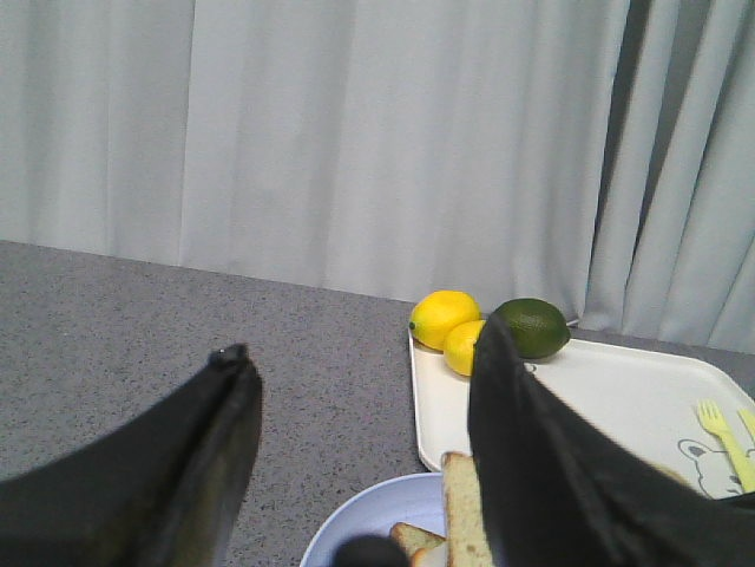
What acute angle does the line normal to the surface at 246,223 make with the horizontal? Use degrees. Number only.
2
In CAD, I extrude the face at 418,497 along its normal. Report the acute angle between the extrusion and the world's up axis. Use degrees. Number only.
49
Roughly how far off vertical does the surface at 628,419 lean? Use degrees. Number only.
88
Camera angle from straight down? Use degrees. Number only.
67
